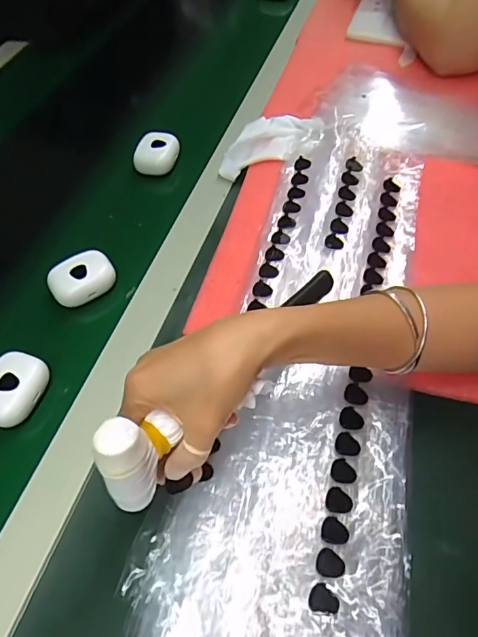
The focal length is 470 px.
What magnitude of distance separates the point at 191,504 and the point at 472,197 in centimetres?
39.3

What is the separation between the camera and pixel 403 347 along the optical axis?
30.3cm

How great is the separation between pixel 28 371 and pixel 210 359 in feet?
0.649

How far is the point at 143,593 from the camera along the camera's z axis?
0.998 ft

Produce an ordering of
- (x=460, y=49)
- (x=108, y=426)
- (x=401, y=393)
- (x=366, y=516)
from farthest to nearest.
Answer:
(x=460, y=49) → (x=401, y=393) → (x=366, y=516) → (x=108, y=426)

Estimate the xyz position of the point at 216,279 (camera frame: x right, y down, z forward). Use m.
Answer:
(-0.021, -0.036, 0.433)

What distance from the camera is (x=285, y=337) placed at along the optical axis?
267 mm

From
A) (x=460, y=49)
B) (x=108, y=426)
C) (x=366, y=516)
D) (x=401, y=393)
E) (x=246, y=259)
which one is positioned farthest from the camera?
(x=460, y=49)

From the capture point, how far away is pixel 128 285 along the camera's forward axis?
48.4 centimetres

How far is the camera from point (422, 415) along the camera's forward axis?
362mm

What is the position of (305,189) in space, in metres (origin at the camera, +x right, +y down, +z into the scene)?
(0.067, -0.128, 0.466)

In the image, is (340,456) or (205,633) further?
(340,456)

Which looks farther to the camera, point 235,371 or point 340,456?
point 340,456

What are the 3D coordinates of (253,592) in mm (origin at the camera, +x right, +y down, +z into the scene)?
(9, 166, 296)

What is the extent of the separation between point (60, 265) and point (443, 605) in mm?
394

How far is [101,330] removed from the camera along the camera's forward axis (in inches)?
17.47

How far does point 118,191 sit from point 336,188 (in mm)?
238

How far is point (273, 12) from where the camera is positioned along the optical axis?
2.587ft

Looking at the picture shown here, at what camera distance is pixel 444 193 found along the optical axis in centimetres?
47.1

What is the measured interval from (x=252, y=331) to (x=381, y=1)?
62.9cm

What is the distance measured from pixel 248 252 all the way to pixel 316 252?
6.4cm

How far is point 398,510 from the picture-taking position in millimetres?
325
